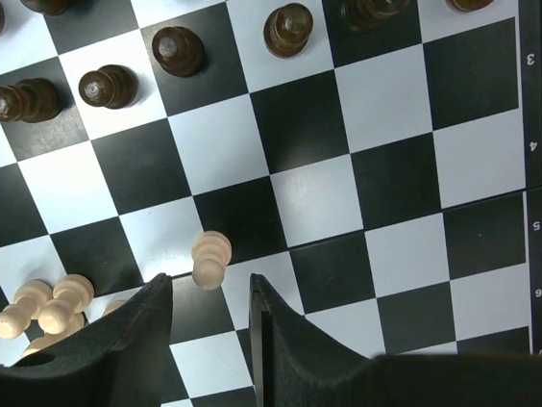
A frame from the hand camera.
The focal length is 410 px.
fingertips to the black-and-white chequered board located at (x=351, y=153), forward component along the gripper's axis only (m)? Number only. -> 0.042
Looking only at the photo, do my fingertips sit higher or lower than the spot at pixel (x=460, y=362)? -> higher
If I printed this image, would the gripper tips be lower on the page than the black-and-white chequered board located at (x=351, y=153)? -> yes
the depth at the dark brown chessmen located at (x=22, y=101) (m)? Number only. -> 0.134
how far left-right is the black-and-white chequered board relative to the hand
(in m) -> right 0.053
